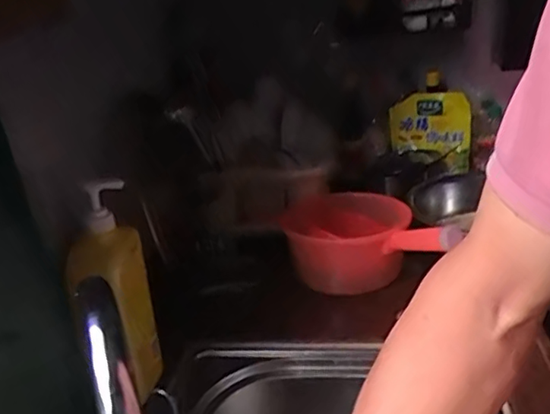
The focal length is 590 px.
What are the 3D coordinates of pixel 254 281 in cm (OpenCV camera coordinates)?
(-3.4, 12.7, 99.8)

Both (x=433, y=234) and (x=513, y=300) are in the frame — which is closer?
(x=513, y=300)

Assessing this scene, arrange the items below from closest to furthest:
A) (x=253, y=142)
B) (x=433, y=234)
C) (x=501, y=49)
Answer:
(x=433, y=234), (x=253, y=142), (x=501, y=49)

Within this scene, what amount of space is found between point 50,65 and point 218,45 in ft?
2.051

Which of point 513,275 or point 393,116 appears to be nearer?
point 513,275

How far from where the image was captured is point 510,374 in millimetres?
393

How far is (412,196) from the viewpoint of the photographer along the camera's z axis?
1063 mm

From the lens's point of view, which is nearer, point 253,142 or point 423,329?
point 423,329

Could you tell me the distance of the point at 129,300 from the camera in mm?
692

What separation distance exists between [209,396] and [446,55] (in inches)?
36.54

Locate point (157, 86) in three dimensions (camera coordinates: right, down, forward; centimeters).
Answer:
(-20.1, -20.6, 101.0)

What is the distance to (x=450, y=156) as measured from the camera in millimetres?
1251

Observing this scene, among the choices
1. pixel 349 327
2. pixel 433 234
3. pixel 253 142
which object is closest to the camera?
pixel 433 234

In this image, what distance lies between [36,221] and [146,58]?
32.0cm

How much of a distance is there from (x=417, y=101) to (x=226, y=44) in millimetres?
437

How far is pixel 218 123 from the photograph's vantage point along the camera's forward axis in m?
1.196

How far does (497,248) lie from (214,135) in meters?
0.867

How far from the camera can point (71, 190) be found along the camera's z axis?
0.992 m

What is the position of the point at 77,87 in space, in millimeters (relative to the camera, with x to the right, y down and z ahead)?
(-262, -159, 782)

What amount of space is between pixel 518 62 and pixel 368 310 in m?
0.687

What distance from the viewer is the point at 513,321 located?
384mm

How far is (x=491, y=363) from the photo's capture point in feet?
1.277

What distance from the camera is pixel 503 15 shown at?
1.301 m
